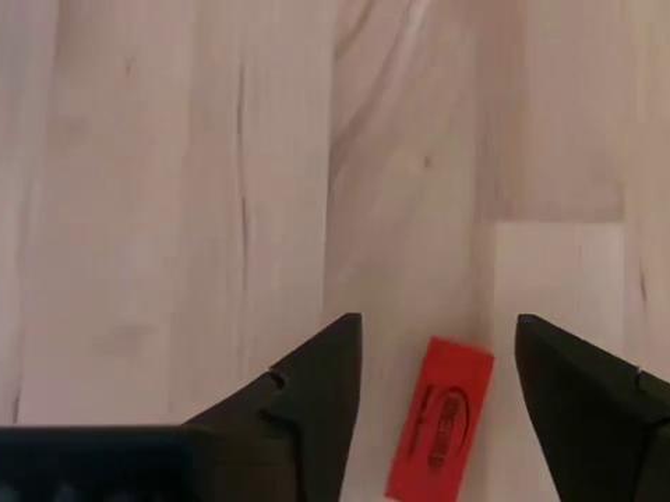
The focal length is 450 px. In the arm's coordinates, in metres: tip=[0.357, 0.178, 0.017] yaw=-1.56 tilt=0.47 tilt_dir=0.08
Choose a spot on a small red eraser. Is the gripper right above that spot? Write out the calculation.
Small red eraser: at (440, 417)
Spot straight below the gripper: (441, 325)
Error right in the picture ~ -0.001 m
Error up in the picture ~ -0.026 m
Picture right, in the arm's axes = (cos(yaw), sin(yaw)) = (cos(-1.56), sin(-1.56)) = (0.011, -1.000)
Picture up, in the arm's axes = (-sin(yaw), cos(yaw)) = (1.000, 0.011)
Move = error right * picture right + error up * picture up = -0.001 * (0.011, -1.000) + (-0.026) * (1.000, 0.011) = (-0.026, 0.001) m
Target = tip + move = (0.357, 0.178) + (-0.026, 0.001) = (0.331, 0.179) m
Length of the move = sqrt((-0.026)**2 + 0.001**2) = 0.026 m
Lined up (within 0.02 m)? 0.026 >= 0.02, so no
